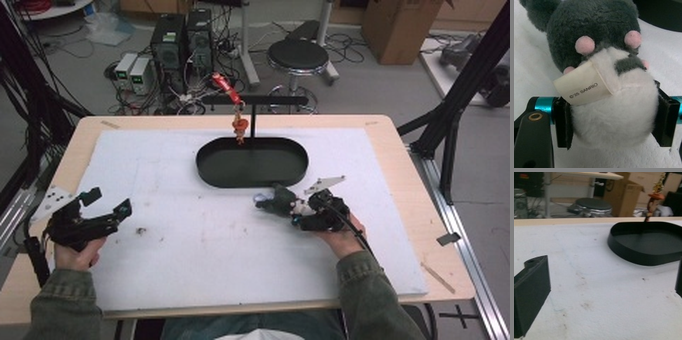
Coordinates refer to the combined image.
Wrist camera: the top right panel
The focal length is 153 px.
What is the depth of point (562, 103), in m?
0.076
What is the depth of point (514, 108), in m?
0.118
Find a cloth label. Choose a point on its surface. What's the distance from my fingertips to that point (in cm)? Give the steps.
Where the fingertips would meet: pixel (604, 92), depth ~ 11.2 cm
Cloth label: pixel (582, 90), depth ~ 6.6 cm
Ahead = object depth - fingertip depth = 6.6 - 11.2 = -4.6 cm
Right of the fingertips ~ -1.3 cm
Down from the fingertips ~ -0.4 cm
Straight-line distance = sqrt(ahead**2 + right**2 + down**2) = sqrt((-4.6)**2 + (-1.3)**2 + (-0.4)**2) = 4.8 cm
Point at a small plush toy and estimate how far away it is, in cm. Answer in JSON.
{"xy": [602, 70], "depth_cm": 6.3}
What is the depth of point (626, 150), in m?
0.108
